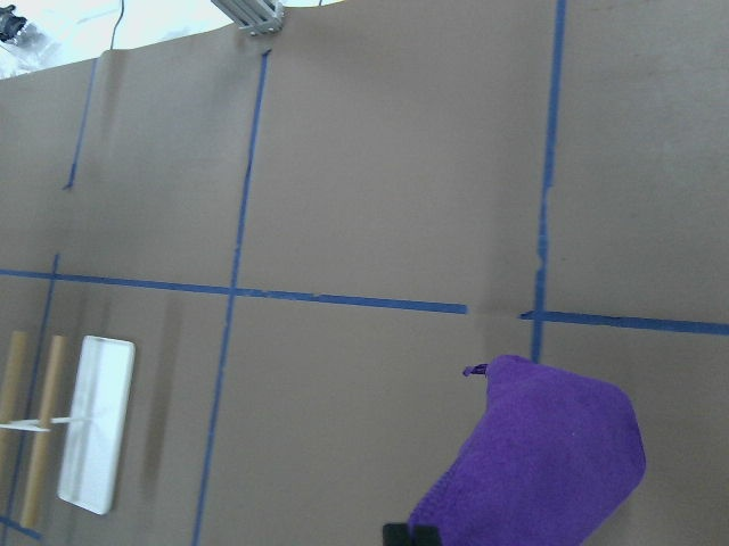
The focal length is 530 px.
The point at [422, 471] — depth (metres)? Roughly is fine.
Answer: roughly 0.52 m
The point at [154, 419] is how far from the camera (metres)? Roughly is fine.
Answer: roughly 0.69 m
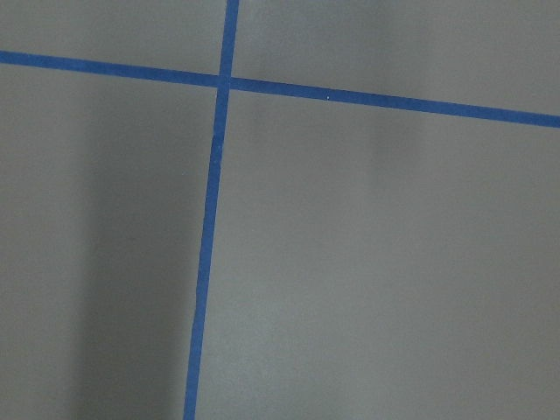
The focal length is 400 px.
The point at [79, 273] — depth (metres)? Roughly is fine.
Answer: roughly 0.34 m
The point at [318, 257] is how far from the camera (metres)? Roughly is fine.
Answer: roughly 0.35 m
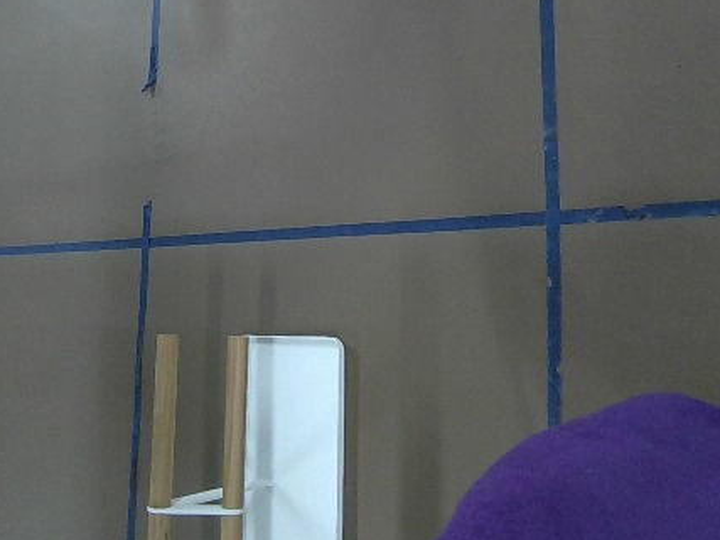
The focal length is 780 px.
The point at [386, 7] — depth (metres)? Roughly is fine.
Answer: roughly 0.63 m
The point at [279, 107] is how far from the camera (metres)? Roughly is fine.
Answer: roughly 0.68 m
